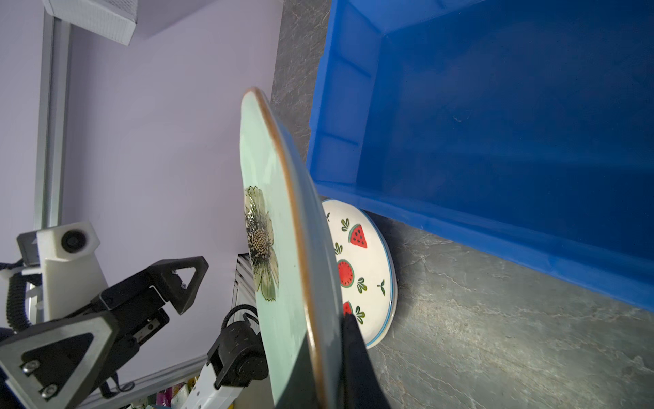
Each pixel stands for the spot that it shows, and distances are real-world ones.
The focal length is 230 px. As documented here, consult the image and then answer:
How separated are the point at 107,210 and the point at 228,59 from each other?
0.434 m

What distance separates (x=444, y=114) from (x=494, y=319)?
212 mm

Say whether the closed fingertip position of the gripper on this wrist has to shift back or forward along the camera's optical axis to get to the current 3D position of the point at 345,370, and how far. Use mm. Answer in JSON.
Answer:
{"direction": "back", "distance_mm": 29}

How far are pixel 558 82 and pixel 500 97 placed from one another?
42 mm

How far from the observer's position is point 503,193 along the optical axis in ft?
0.742

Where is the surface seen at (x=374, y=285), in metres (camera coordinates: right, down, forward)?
(0.060, 0.114, 0.315)

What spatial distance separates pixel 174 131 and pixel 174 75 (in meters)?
0.118

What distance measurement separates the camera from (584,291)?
0.188 meters

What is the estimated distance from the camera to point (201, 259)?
26.5 centimetres

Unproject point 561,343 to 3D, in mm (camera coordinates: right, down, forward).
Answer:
(197, 118, 197)

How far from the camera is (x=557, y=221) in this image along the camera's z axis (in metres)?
0.199

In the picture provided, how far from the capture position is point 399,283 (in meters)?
0.311

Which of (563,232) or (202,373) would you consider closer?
(563,232)

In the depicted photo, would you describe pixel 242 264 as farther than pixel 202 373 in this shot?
Yes

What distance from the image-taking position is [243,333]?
0.396 meters

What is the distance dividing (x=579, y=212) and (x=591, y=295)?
0.207 feet

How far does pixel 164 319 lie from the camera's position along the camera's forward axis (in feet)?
0.911

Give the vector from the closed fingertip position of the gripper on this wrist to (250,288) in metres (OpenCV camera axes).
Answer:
(-0.220, 0.186, 0.538)

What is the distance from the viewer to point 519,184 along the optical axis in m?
0.218

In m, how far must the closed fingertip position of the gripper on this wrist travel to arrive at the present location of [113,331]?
0.180

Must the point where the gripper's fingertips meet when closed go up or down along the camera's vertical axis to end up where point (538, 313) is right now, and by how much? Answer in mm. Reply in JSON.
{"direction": "down", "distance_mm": 48}

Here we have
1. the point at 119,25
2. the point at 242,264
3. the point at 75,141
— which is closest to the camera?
the point at 119,25

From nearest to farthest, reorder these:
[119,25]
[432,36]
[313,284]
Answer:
[313,284] < [432,36] < [119,25]

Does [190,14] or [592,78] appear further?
[190,14]

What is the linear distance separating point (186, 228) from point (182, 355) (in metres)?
0.353

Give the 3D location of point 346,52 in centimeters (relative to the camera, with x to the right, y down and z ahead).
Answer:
(2.1, -18.1, 30.8)

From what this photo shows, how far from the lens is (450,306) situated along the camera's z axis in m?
0.262
